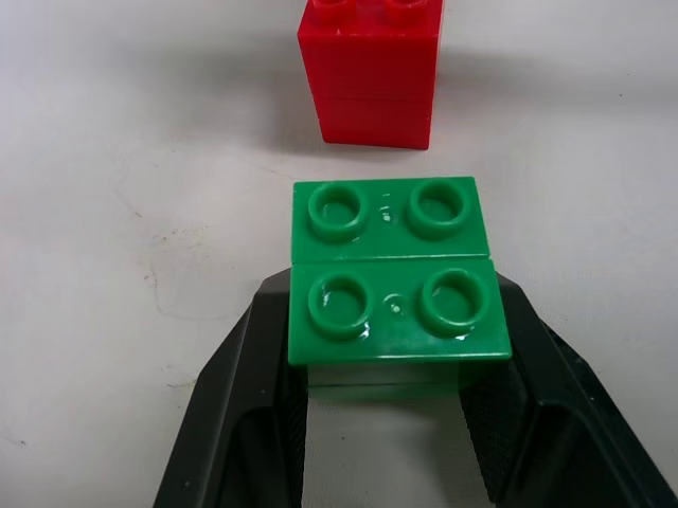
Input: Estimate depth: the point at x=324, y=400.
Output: I'd estimate 0.085 m.
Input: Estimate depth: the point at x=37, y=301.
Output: I'd estimate 0.108 m.
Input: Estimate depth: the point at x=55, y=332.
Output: I'd estimate 0.104 m.
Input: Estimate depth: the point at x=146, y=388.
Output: I'd estimate 0.094 m.
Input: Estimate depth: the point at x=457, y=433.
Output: I'd estimate 0.080 m.
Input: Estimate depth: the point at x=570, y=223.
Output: I'd estimate 0.102 m.
